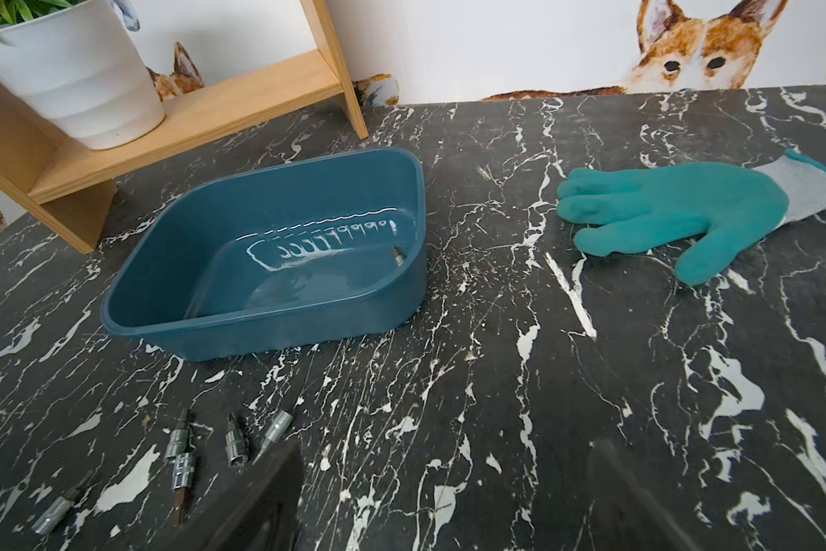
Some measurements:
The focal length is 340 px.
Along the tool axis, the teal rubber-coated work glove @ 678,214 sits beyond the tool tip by 20.5 cm.
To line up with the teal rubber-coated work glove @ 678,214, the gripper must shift right.
